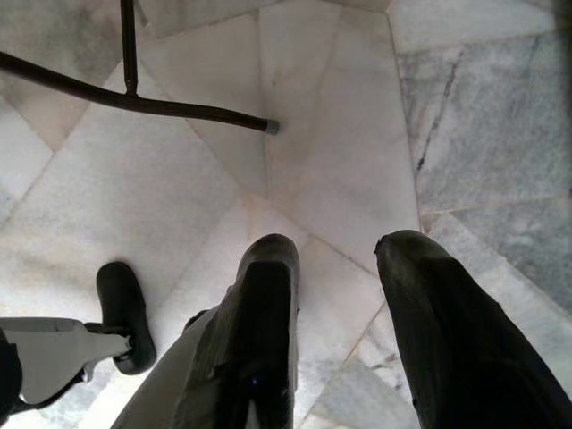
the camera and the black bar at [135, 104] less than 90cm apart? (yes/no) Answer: Yes
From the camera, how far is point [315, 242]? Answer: Approximately 64cm
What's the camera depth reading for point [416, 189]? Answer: Approximately 63cm
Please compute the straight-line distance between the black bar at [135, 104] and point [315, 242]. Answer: Approximately 36cm
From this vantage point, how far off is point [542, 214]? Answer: Approximately 63cm
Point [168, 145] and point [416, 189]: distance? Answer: Approximately 45cm
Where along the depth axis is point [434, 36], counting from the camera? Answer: Approximately 64cm
